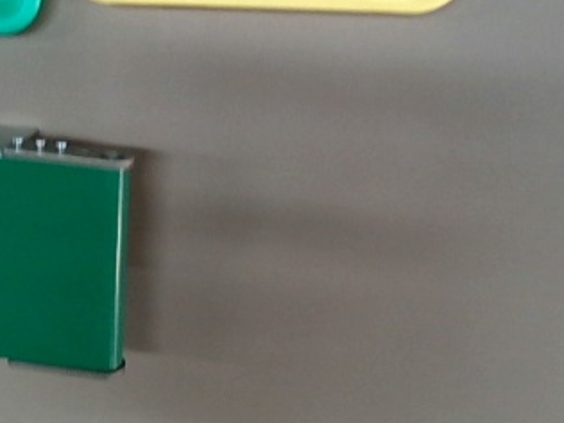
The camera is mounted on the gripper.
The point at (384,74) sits 47.2 cm from the camera.
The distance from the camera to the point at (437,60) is 46.8 cm.
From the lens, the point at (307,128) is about 48.7 cm away.
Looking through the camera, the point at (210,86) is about 48.0 cm away.
